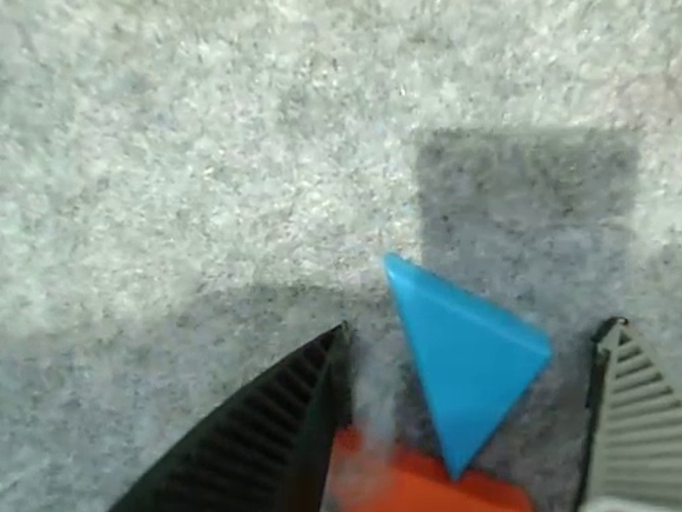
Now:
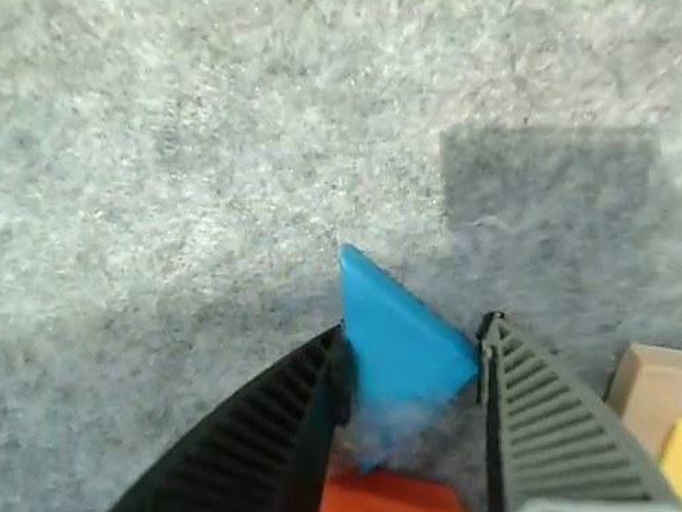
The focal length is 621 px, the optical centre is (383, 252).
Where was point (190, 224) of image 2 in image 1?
[303, 192]
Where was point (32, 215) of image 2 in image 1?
[137, 165]
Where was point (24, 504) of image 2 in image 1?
[75, 466]
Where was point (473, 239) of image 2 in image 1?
[594, 238]
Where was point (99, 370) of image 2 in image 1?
[181, 334]
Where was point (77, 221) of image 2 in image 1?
[185, 176]
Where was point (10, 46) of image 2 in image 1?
out of view
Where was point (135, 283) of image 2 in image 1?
[234, 248]
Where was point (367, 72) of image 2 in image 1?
[516, 52]
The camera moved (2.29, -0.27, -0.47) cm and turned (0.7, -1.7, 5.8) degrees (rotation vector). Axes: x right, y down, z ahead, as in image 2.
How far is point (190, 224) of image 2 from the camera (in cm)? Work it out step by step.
In image 1: (303, 192)
Lens distortion: small
With the camera's turn undone = (303, 192) rotated by (-0.7, 1.7, -5.8) degrees = (316, 207)
Shift in x = 316 - 190 = 126 px
Pixels from centre = 316 - 383 = -67 px
Depth = (focal length * move right - pixels from centre * move ahead) / shift = (621 * 2.29 - (-67) * (-0.47)) / 126 = (1422.09 - 31.49) / 126 = 1390.6 / 126 = 11.0 cm
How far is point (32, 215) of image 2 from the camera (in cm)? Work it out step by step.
In image 1: (137, 165)
Lens distortion: small
With the camera's turn undone = (137, 165) rotated by (-0.7, 1.7, -5.8) degrees = (151, 198)
Shift in x = 151 - 32 = 119 px
Pixels from centre = 151 - 383 = -232 px
Depth = (focal length * move right - pixels from centre * move ahead) / shift = (621 * 2.29 - (-232) * (-0.47)) / 119 = (1422.09 - 109.04) / 119 = 1313.05 / 119 = 11.0 cm
